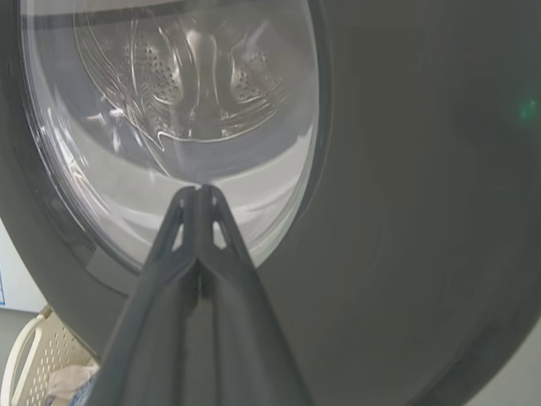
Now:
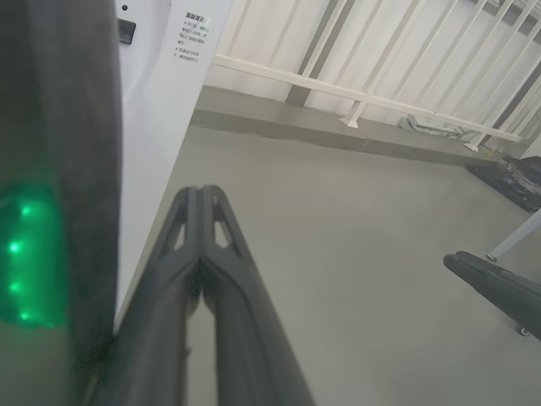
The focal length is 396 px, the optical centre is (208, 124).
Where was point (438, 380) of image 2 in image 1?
out of view
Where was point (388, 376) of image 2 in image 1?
out of view
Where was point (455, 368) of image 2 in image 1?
out of view
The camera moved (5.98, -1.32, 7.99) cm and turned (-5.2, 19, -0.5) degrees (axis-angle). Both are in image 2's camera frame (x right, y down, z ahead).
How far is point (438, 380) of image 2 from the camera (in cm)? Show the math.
Same point in image 1: out of view, so can't triangulate
Estimated depth: about 70.3 cm
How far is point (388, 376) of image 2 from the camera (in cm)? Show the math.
Same point in image 1: out of view, so can't triangulate
Estimated depth: about 67.8 cm
